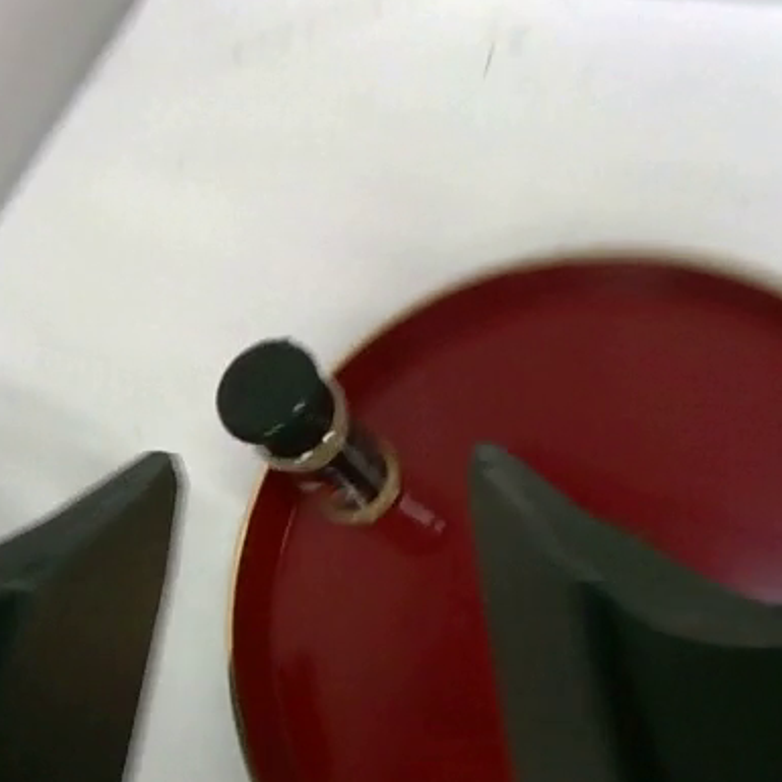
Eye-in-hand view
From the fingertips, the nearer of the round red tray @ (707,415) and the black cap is the black cap.
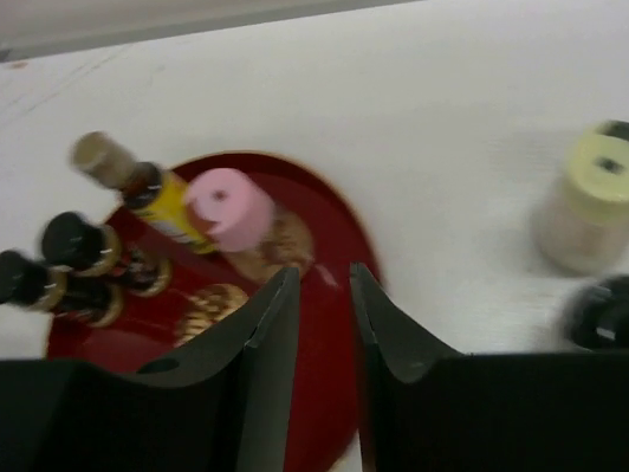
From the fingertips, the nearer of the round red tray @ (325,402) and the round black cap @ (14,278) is the round red tray.
